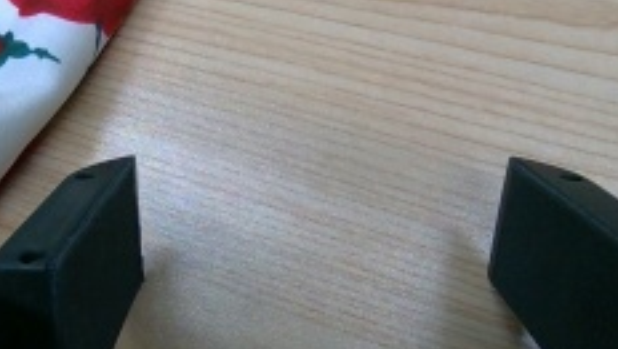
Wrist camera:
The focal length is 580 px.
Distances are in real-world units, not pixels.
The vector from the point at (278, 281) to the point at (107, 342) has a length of four centimetres.
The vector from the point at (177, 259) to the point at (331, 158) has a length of four centimetres.
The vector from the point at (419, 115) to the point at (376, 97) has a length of one centimetre.
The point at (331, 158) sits twelve centimetres from the camera.
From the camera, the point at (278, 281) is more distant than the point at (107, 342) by three centimetres.
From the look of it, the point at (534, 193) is nine centimetres from the camera.
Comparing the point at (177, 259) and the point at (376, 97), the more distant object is the point at (376, 97).
